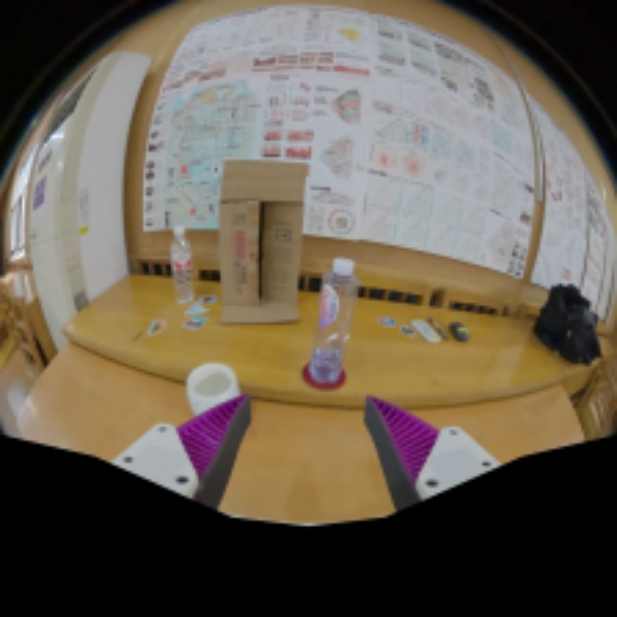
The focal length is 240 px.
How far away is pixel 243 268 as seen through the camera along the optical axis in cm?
62.5

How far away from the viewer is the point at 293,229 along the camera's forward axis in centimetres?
62.4

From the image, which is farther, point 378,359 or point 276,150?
point 276,150

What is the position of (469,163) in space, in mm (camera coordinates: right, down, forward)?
(586, -524, 602)

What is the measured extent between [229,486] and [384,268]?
0.795m

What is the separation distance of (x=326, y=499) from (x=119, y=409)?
43.5 cm

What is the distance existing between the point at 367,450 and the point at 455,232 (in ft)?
2.535

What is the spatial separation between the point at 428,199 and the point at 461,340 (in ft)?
1.562

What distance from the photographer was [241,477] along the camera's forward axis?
299mm

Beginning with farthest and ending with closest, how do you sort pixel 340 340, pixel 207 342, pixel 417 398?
pixel 207 342
pixel 417 398
pixel 340 340

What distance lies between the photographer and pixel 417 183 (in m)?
0.669

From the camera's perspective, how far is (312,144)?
636mm

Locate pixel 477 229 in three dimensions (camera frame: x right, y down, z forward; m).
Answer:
(0.643, -0.295, 0.712)

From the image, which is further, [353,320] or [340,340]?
[353,320]

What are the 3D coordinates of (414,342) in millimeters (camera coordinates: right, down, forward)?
(286, 95, 605)

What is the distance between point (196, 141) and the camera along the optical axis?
630 millimetres

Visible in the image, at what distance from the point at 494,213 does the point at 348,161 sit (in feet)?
1.998

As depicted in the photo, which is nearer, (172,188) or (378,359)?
(378,359)

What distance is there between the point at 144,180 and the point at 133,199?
9.9cm

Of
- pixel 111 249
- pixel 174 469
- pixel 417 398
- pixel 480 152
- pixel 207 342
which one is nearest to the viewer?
pixel 174 469

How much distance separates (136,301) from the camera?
2.093ft

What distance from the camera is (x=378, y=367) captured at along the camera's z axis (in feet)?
1.672

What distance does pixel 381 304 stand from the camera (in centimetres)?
80.0
